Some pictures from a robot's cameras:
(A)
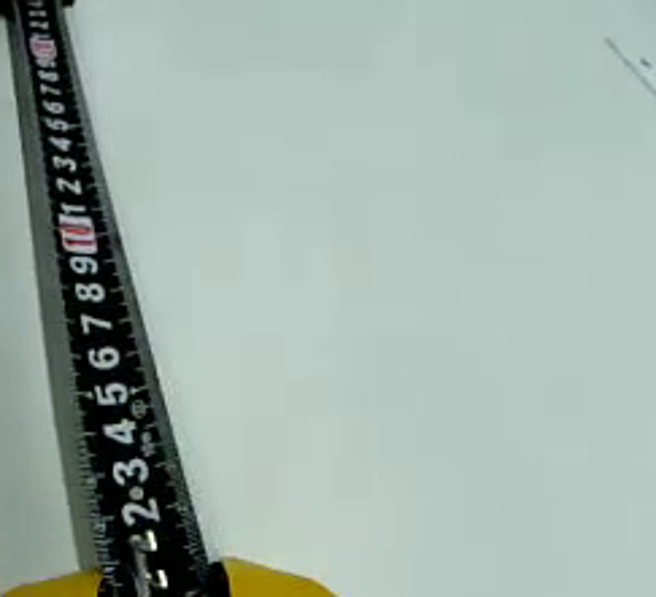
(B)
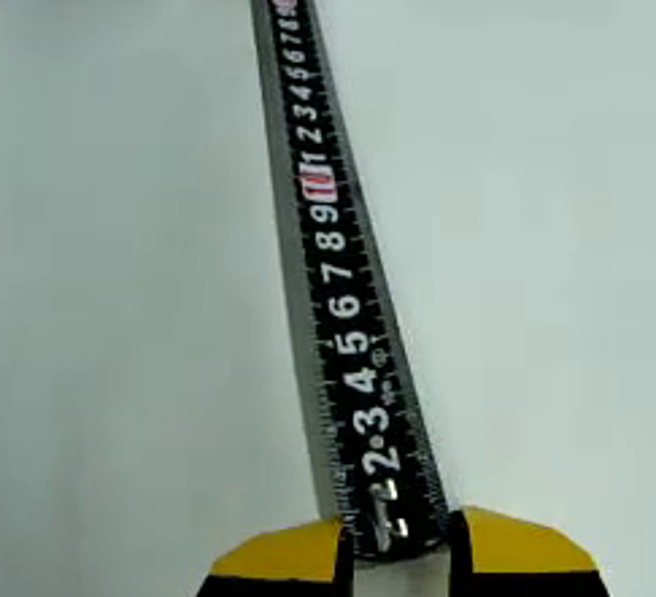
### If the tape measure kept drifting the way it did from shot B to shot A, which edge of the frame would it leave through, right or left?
Left.

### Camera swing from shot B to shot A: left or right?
Right.

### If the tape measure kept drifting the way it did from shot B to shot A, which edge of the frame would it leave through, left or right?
Left.

